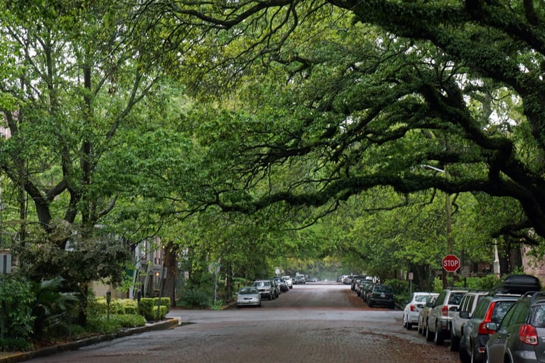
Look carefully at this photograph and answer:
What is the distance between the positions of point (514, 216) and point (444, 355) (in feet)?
29.0

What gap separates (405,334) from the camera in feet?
85.0

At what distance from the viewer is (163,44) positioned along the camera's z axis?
14.9 metres

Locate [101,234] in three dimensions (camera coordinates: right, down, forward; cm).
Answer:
(-596, 186, 2430)

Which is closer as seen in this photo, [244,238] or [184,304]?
[244,238]

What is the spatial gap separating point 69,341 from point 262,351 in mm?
6864

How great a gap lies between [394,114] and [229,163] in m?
4.83

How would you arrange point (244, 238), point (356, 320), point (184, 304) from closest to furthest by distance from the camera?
point (244, 238)
point (356, 320)
point (184, 304)

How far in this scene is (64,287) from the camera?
22.9m

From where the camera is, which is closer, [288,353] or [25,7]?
[25,7]

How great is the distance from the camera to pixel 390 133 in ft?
65.6

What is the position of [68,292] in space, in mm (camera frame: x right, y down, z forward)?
(-6441, 3505, 21953)

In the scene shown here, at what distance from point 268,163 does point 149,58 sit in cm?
616

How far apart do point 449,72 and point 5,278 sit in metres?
13.2

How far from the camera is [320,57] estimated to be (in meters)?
18.3

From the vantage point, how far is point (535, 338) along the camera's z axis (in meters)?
9.26

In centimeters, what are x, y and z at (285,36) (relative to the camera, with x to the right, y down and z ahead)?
(29, -329, 1578)

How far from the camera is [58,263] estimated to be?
71.7 ft

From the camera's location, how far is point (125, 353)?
59.9 feet

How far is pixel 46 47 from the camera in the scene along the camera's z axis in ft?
74.9

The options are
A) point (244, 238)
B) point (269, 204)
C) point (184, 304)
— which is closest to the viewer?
point (269, 204)

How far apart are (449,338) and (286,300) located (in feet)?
138
